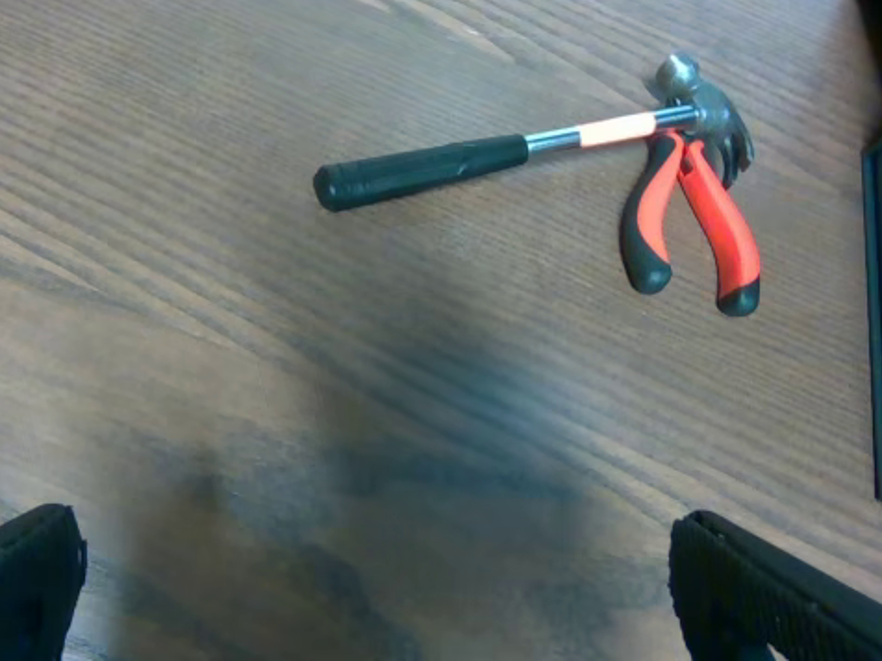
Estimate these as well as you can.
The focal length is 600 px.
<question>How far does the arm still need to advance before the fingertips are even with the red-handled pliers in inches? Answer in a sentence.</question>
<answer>The remaining forward travel before the fingers are even with the red-handled pliers is 7.1 inches.</answer>
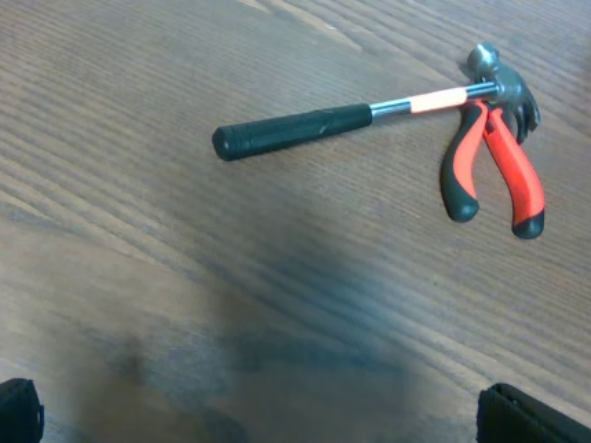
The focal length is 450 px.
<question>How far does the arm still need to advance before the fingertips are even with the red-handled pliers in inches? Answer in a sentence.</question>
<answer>The remaining forward travel before the fingers are even with the red-handled pliers is 7.2 inches.</answer>
